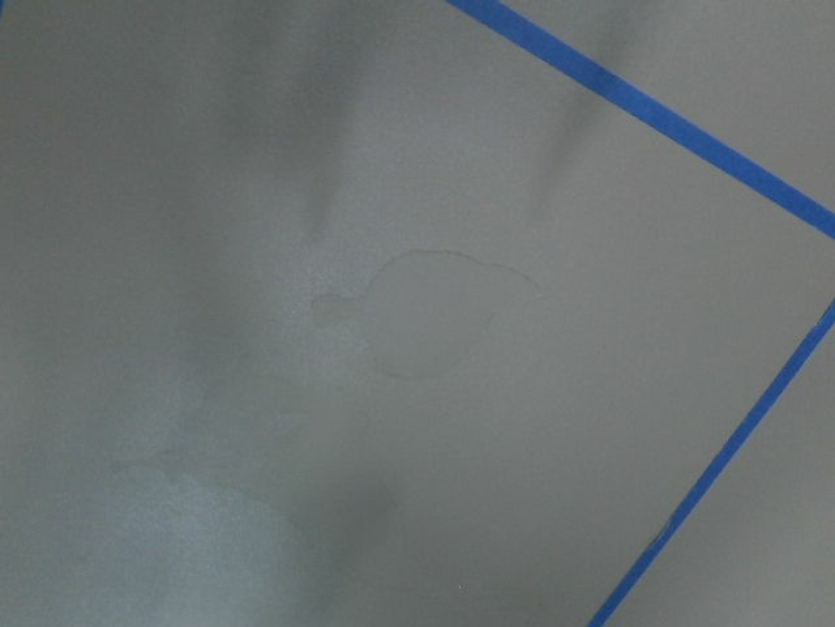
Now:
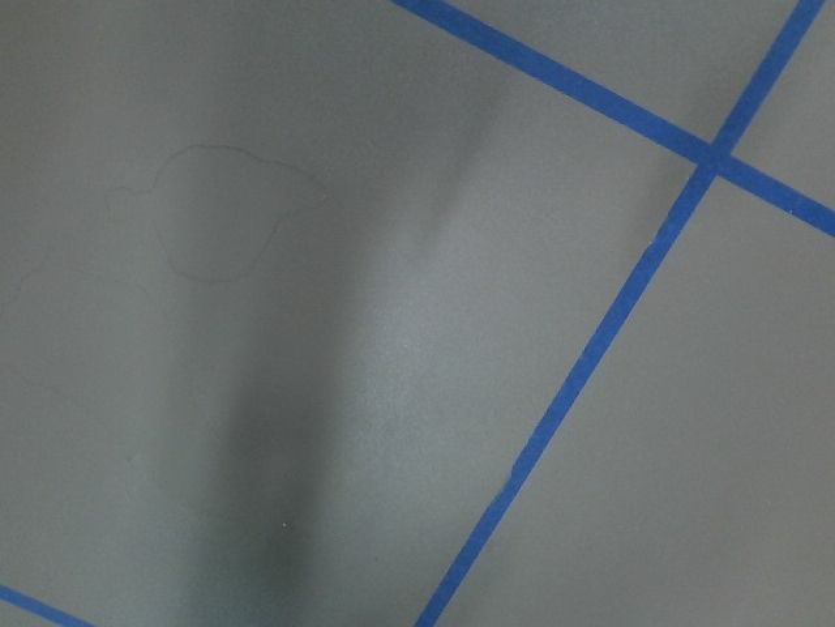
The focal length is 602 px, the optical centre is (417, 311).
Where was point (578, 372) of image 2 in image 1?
[736, 432]
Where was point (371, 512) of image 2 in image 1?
[541, 566]
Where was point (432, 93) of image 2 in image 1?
[650, 198]
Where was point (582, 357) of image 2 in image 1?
[742, 419]
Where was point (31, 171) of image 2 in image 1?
[228, 281]
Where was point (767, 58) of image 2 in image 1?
out of view
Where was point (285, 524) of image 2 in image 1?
[460, 586]
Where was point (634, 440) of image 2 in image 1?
[771, 481]
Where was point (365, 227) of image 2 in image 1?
[571, 321]
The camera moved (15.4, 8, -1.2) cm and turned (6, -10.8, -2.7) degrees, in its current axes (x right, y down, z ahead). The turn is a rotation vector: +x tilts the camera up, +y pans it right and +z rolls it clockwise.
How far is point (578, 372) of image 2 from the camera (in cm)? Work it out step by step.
Match in image 1: (736, 432)
Lens distortion: small
With the camera's turn undone = (736, 432) rotated by (-6, 10.8, 2.7) degrees = (904, 541)
Shift in x = 904 - 578 = 326 px
Pixels from centre = 904 - 417 = 487 px
Depth = (focal length × move right - pixels from centre × move ahead) / shift = (602 × 15.4 - 487 × (-1.2)) / 326 = (9270.8 - (-584.4)) / 326 = 9855.2 / 326 = 30.2 cm
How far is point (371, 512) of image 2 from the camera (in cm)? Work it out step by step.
Match in image 1: (541, 566)
Lens distortion: small
With the camera's turn undone = (541, 566) rotated by (-6, 10.8, 2.7) degrees = (661, 672)
Shift in x = 661 - 371 = 290 px
Pixels from centre = 661 - 417 = 244 px
Depth = (focal length × move right - pixels from centre × move ahead) / shift = (602 × 15.4 - 244 × (-1.2)) / 290 = (9270.8 - (-292.8)) / 290 = 9563.6 / 290 = 33.0 cm
